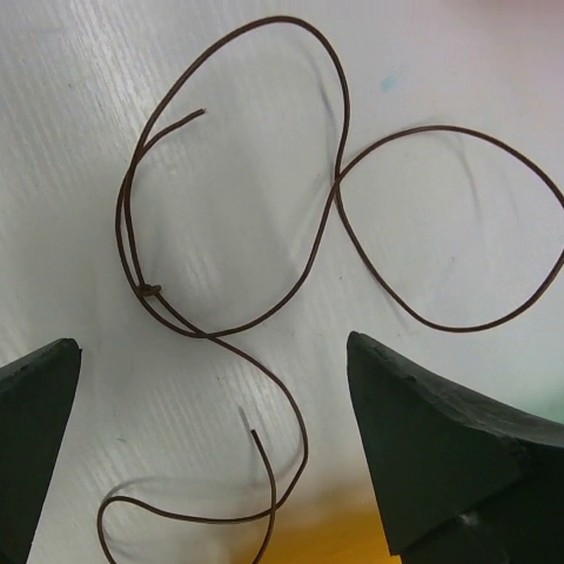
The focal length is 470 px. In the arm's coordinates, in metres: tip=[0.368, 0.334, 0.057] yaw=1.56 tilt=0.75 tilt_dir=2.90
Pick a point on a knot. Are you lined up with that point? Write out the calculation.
Knot: at (146, 290)
Where the gripper would land, going straight down: (199, 325)
Offset right in the picture ≈ -0.019 m
Offset up in the picture ≈ 0.015 m
Picture right, in the arm's axes = (cos(yaw), sin(yaw)) = (cos(1.56), sin(1.56)) = (0.011, 1.000)
Picture up, in the arm's axes = (-sin(yaw), cos(yaw)) = (-1.000, 0.011)
Move = offset right * picture right + offset up * picture up = -0.019 * (0.011, 1.000) + 0.015 * (-1.000, 0.011) = (-0.015, -0.019) m
Target = tip + move = (0.368, 0.334) + (-0.015, -0.019) = (0.353, 0.315) m
Distance to move = sqrt((-0.015)^2 + (-0.019)^2) = 0.024 m
Lined up (within 0.02 m)? 0.024 >= 0.02, so no
